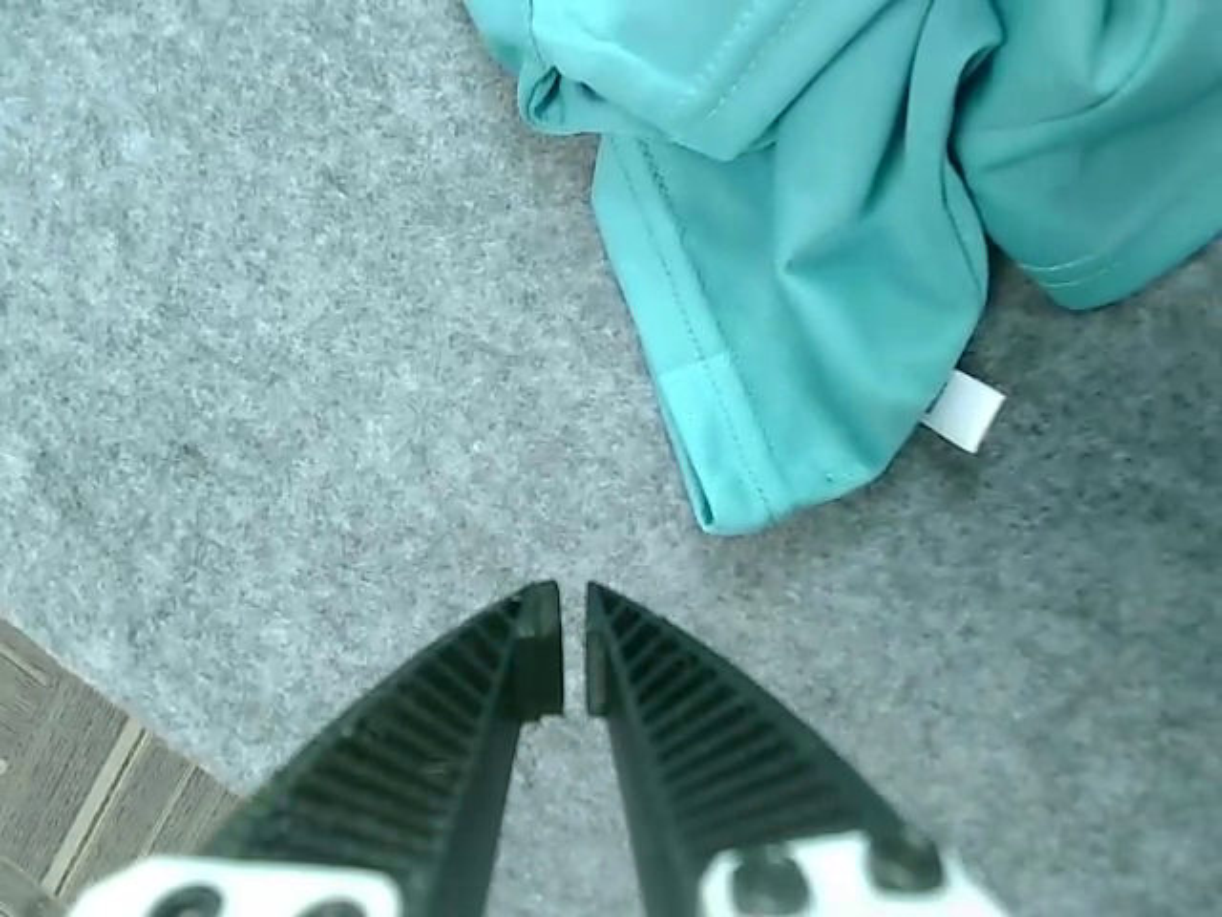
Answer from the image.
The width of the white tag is 0.5 inches.
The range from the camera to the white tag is 7.1 inches.
